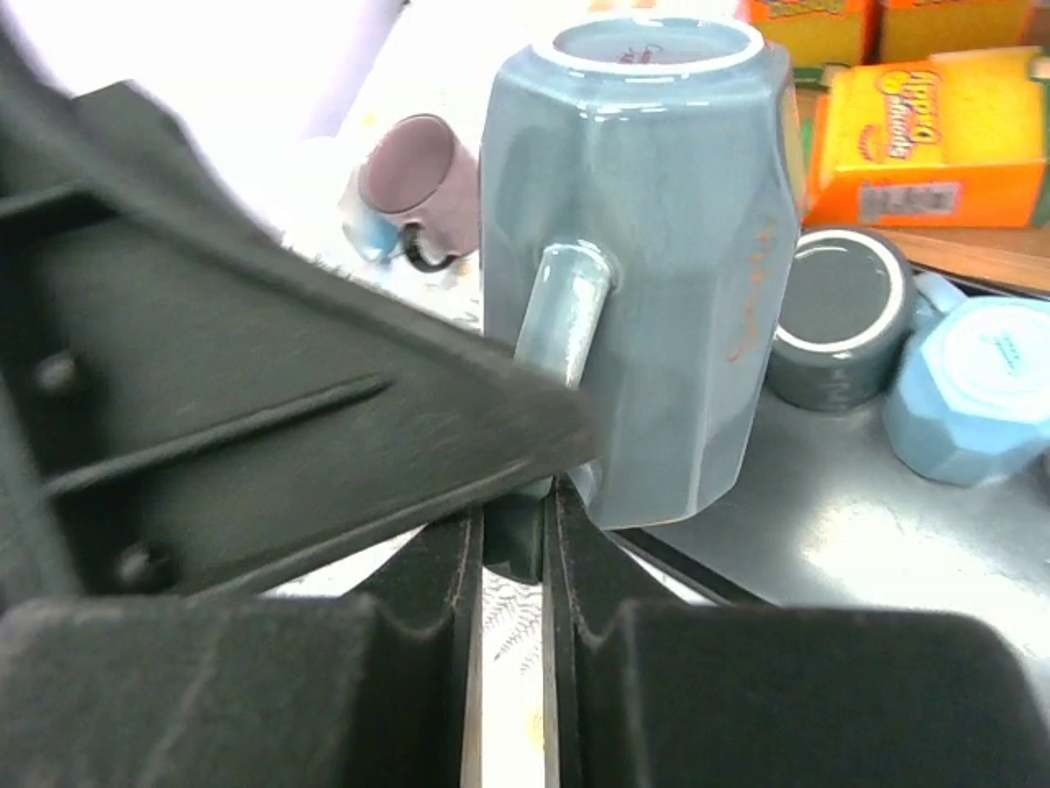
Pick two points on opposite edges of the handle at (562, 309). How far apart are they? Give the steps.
Real size ≈ 1.4 cm
Edge pixels: (531, 299), (597, 322)
Apparent size = √((597 - 531)² + (322 - 299)²) = 70 px
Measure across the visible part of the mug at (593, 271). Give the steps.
Real size ≈ 6.7 cm
Edge pixels: (483, 271), (788, 271)
Apparent size = 788 - 483 = 305 px
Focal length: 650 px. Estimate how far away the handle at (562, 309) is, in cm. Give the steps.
Depth = focal length × real size / apparent size = 650 × 1.4 / 70 = 13.0 cm
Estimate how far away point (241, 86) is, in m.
0.63
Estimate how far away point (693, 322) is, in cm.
13.3
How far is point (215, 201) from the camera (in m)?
0.13
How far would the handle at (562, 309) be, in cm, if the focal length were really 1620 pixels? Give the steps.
Depth = focal length × real size / apparent size = 1620 × 1.4 / 70 = 32.4 cm
